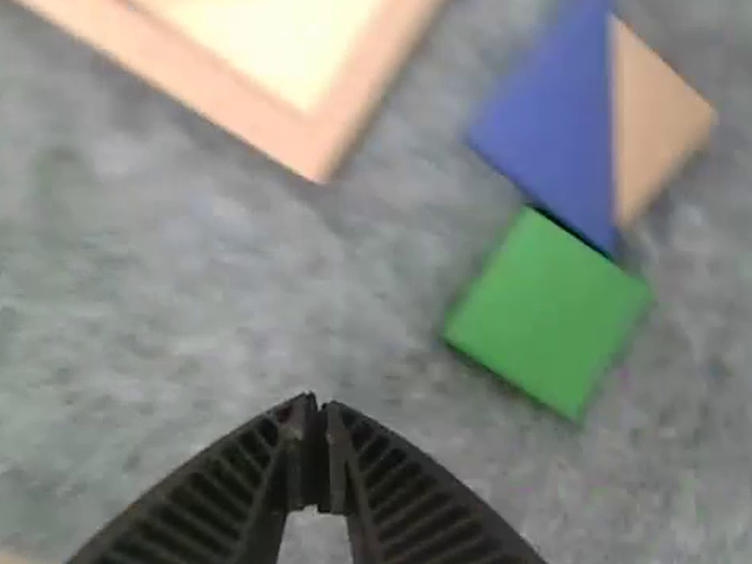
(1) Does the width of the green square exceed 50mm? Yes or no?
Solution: No.
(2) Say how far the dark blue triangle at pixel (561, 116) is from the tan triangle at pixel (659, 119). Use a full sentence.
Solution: The estimated distance from the tan triangle at pixel (659, 119) to the dark blue triangle at pixel (561, 116) is 23mm.
